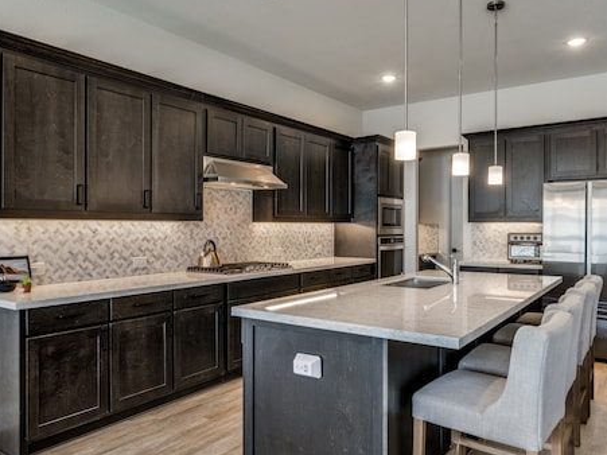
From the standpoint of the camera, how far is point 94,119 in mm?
3323

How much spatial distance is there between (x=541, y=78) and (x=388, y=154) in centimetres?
199

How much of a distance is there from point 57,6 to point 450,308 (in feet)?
11.1

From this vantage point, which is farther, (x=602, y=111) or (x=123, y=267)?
(x=602, y=111)

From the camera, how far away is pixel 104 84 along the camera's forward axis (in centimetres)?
337

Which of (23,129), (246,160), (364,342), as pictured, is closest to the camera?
(364,342)

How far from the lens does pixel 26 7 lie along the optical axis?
331 cm

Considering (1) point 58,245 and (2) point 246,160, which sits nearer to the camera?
(1) point 58,245

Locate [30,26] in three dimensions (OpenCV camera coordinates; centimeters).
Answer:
(-184, -137, 333)

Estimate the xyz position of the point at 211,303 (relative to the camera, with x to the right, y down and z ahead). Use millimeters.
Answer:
(-714, 602, 3773)

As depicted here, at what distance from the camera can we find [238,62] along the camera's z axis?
4.88m

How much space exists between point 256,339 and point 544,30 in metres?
3.61

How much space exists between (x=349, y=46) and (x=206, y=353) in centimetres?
303

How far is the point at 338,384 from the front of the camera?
201 centimetres

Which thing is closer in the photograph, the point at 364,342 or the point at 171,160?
the point at 364,342

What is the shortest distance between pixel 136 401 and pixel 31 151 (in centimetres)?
176

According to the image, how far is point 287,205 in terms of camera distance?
5005mm

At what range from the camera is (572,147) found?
480cm

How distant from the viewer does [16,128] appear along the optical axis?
2942 millimetres

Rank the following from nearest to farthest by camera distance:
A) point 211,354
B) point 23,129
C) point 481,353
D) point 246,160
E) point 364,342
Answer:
point 364,342
point 481,353
point 23,129
point 211,354
point 246,160

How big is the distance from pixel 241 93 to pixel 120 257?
6.98 feet

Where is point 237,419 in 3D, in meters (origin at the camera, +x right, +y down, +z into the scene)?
(-0.45, 1.32, 3.27)

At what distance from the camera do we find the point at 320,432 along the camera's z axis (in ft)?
6.77
